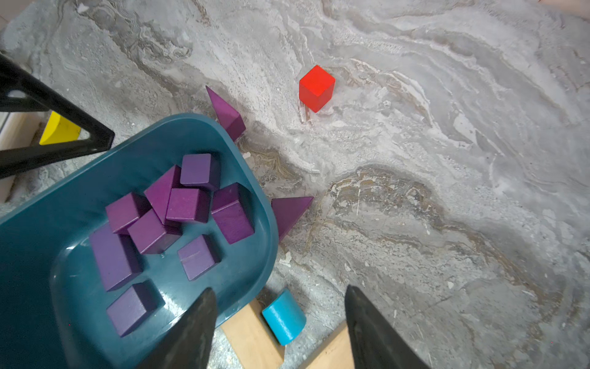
**Were the purple oblong brick at (119, 268) swapped with the red cube at (316, 83), would the purple oblong brick at (119, 268) move toward the right side of the frame?**
yes

**If the left and right halves of the photo were swapped, would the part of the teal storage bin at (56, 329) end up in the right half?**
yes

**If fog creeps into the image from the bottom edge, which of the red cube at (316, 83) or the purple oblong brick at (119, 268) is swallowed first?**
the purple oblong brick

**Viewing this photo upside down, on which side of the red cube at (316, 83) does the purple wedge brick at (154, 236) appear: left or right?**
right

